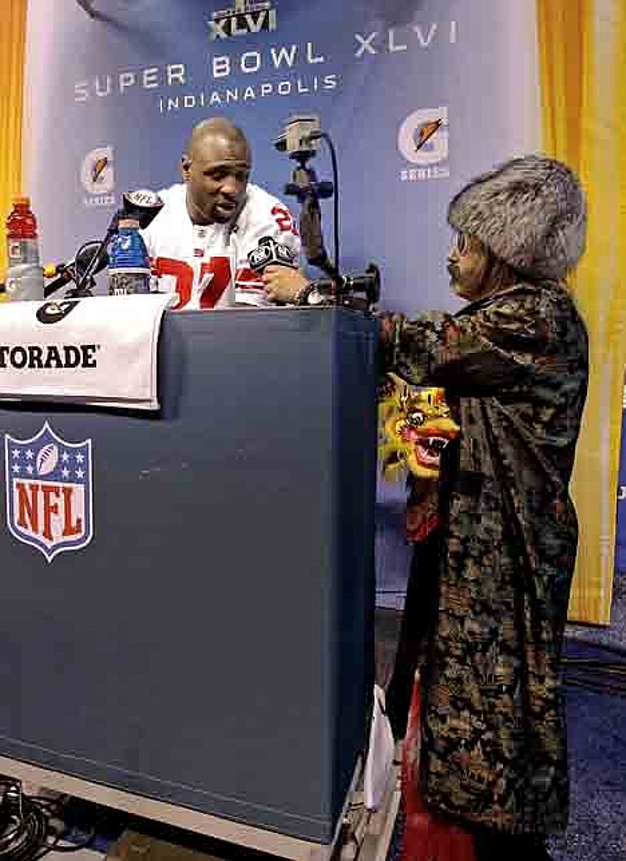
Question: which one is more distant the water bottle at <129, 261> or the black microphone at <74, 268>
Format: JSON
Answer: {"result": "black microphone"}

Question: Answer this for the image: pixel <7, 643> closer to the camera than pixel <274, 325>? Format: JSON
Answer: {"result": false}

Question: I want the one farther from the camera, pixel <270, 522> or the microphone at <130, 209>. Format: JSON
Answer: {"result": "microphone at <130, 209>"}

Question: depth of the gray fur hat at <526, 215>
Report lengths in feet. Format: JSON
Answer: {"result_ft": 8.2}

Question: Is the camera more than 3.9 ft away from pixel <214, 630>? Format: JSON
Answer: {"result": true}

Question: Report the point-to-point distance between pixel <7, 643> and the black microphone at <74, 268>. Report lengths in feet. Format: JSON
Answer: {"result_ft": 3.2}

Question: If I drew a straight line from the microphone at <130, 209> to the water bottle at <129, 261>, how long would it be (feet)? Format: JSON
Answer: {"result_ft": 1.5}

